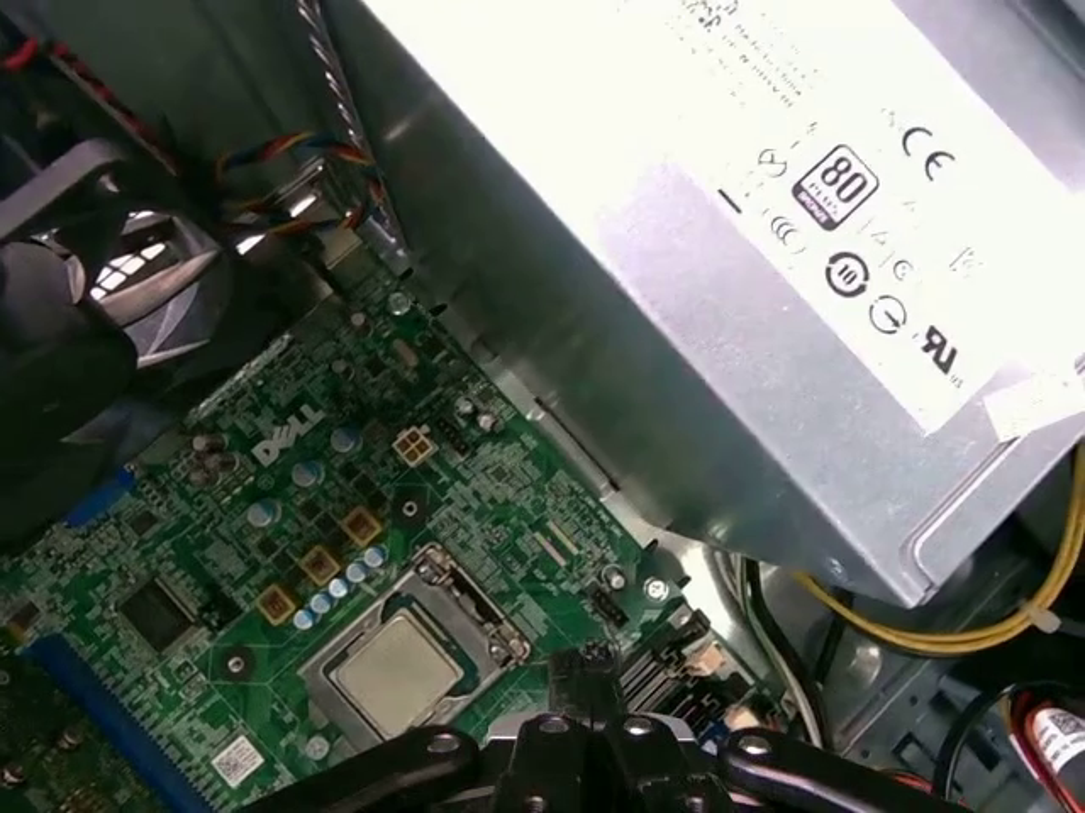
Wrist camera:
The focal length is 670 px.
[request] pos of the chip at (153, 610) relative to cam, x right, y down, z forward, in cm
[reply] -12.7, 6.4, 21.6
